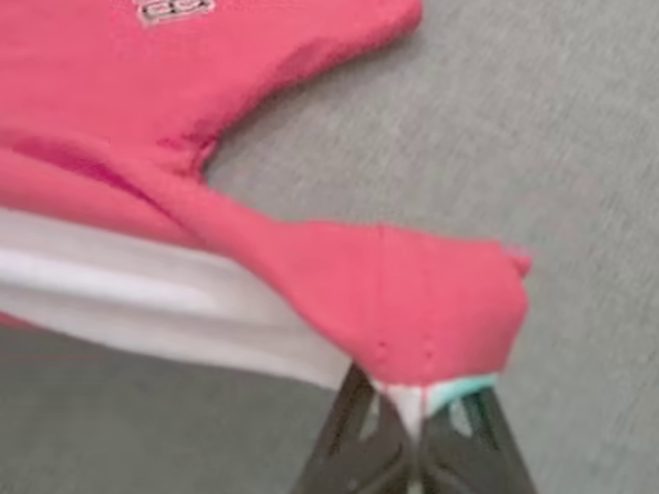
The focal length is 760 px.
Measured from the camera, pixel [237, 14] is 27.7 cm away.
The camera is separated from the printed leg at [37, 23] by 28.2 cm.
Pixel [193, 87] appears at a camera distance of 26.5 cm.
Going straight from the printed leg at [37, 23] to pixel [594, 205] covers 20.5 cm.
